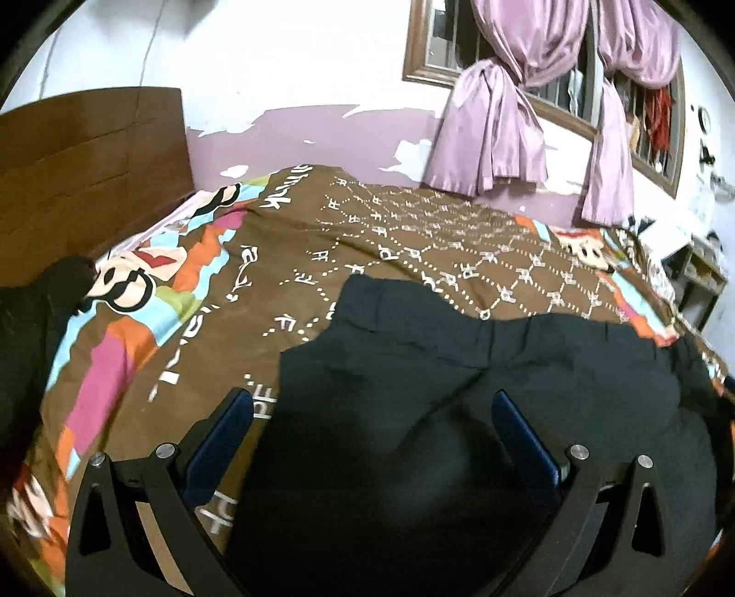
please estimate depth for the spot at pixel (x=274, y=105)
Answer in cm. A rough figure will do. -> about 80 centimetres
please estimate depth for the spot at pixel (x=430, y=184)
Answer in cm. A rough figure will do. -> about 93 centimetres
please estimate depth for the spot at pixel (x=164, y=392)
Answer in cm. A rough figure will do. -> about 22 centimetres
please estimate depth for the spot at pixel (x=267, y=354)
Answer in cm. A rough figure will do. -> about 25 centimetres
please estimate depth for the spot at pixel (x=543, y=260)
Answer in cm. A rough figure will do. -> about 47 centimetres
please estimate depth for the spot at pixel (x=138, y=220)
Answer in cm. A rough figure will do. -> about 63 centimetres
